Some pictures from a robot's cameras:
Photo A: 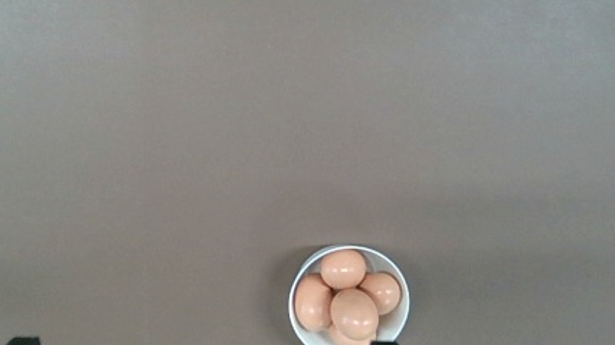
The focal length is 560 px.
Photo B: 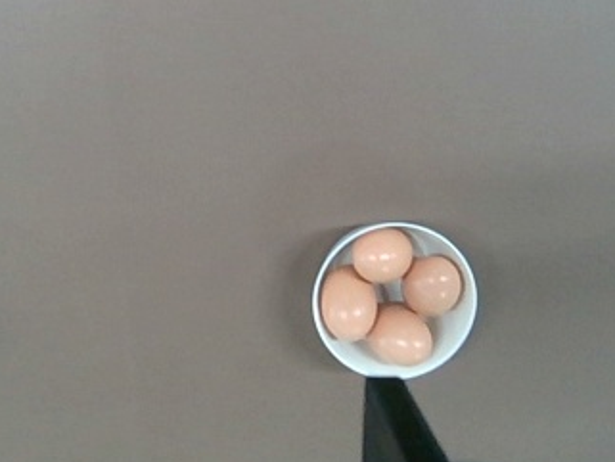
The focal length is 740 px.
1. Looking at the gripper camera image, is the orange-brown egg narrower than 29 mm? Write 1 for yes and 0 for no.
0
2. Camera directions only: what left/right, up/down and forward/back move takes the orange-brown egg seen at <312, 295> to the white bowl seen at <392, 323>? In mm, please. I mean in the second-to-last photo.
right 81 mm, down 30 mm and forward 6 mm
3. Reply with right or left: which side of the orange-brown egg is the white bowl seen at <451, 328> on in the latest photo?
right
